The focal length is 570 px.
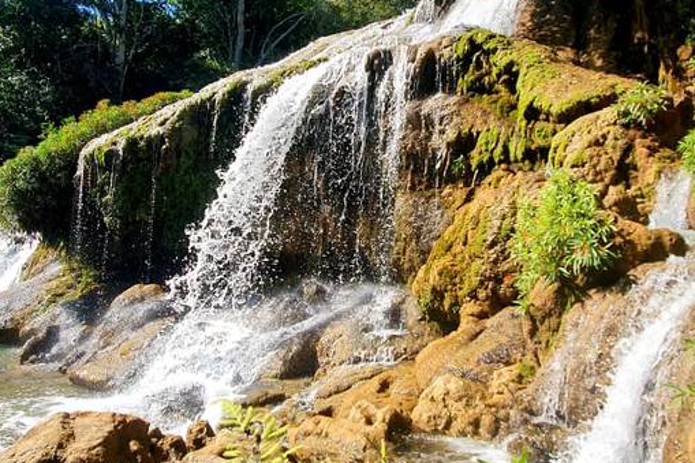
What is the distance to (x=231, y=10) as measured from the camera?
26.2m

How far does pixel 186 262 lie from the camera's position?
12219mm

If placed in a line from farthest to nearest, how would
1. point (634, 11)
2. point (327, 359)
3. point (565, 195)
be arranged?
point (634, 11) → point (327, 359) → point (565, 195)

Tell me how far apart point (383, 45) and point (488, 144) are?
3333 millimetres

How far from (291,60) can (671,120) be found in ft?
29.2

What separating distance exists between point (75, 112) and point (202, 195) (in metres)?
16.5

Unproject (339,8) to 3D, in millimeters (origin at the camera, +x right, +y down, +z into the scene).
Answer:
(-408, -11107, 27986)

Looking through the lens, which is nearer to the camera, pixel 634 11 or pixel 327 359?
pixel 327 359

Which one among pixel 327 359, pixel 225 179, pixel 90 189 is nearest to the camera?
pixel 327 359

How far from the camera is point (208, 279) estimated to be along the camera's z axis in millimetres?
10888

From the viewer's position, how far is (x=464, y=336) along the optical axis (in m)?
6.47

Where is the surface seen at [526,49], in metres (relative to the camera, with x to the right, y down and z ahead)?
(2.64, -2.69, 8.34)

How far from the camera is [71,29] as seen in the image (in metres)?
24.8

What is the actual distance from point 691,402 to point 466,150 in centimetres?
527

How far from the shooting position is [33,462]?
4103mm

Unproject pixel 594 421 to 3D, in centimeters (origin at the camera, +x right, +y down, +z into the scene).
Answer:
(190, 146, 442)

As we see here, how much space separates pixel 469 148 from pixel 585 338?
13.1 ft

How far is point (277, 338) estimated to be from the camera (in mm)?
8245

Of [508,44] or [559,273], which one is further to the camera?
[508,44]

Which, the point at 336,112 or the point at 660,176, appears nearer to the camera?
the point at 660,176

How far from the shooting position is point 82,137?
14734 millimetres

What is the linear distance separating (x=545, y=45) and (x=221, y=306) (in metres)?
7.07

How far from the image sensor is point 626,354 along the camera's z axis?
14.7 feet
